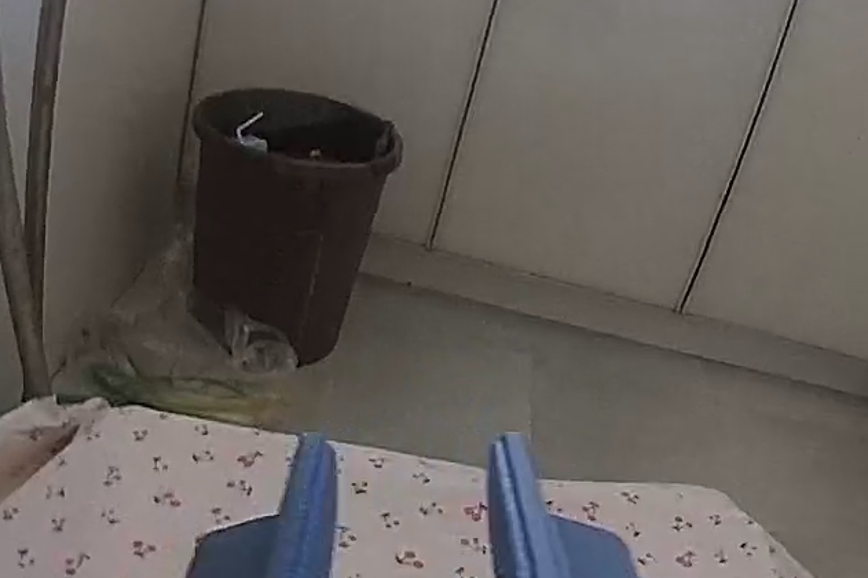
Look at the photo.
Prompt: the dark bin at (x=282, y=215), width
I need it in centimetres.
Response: approx. 21.5 cm

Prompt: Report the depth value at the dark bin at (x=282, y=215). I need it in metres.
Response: approx. 0.962 m

